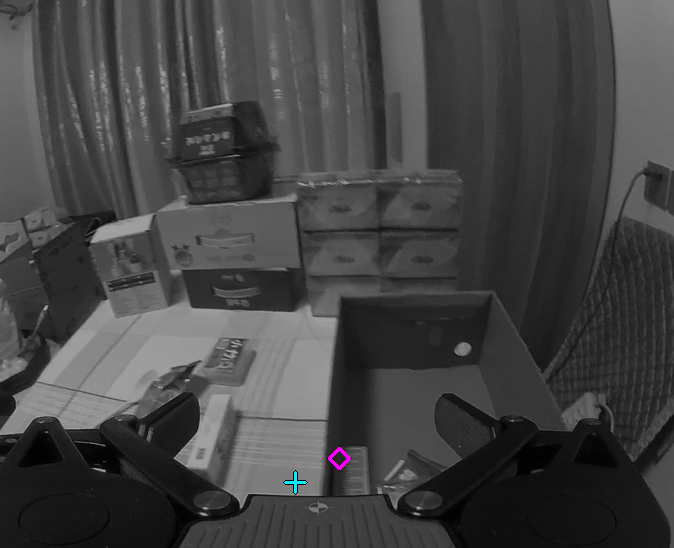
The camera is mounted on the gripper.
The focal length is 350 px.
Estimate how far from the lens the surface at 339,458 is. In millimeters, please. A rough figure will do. 295 mm
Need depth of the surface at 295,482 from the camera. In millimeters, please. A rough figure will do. 356 mm
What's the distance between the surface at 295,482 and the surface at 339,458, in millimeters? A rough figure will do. 103 mm
